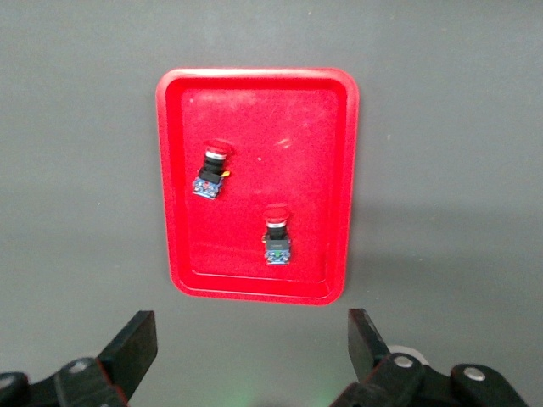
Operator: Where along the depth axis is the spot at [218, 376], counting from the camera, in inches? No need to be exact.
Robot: The distance between the lens and the spot at [218, 376] is 23 inches.
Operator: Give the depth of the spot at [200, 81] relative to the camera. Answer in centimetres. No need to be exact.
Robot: The spot at [200, 81] is at a depth of 44 centimetres.
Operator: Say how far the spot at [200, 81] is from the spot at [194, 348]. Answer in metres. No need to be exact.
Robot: The distance of the spot at [200, 81] from the spot at [194, 348] is about 0.44 metres.
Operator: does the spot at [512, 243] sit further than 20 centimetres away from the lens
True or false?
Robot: True.
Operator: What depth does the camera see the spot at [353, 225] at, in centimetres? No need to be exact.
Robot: In camera coordinates, the spot at [353, 225] has a depth of 48 centimetres.
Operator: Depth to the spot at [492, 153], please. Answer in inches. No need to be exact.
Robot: The estimated depth of the spot at [492, 153] from the camera is 17 inches.
